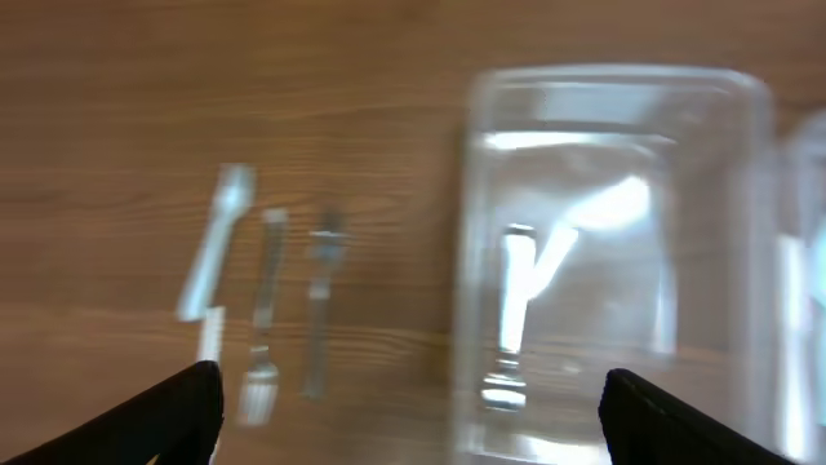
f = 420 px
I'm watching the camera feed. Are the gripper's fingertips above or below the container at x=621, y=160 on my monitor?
below
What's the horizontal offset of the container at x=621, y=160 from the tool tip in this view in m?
0.18 m to the right
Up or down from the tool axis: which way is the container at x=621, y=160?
down
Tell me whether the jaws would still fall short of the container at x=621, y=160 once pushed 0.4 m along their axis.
no
